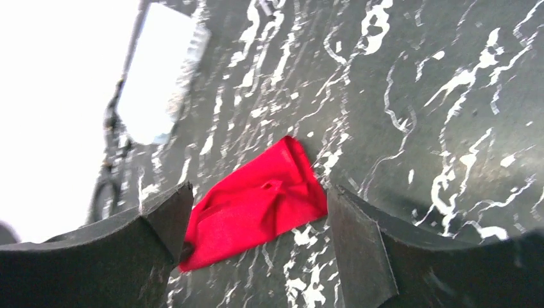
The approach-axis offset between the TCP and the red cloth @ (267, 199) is 5.6 centimeters.
